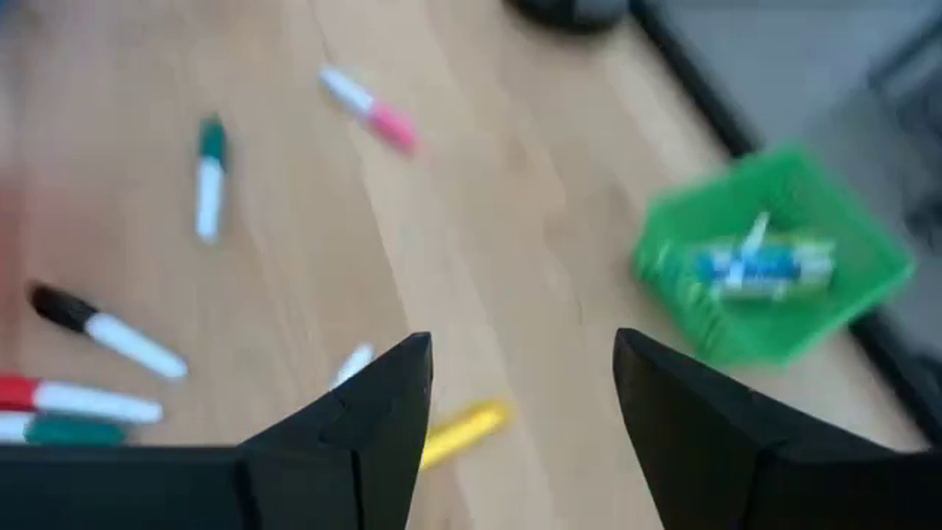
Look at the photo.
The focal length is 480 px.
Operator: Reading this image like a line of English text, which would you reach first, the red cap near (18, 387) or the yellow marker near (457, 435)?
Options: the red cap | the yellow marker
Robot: the red cap
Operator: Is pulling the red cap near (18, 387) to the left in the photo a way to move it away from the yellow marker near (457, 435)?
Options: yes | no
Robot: yes
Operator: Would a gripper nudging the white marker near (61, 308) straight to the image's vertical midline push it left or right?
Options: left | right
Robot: right
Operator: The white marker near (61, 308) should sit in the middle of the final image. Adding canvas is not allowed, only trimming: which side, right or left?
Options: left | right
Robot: right
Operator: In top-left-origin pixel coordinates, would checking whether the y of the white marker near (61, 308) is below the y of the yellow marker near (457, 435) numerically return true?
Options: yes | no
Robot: yes
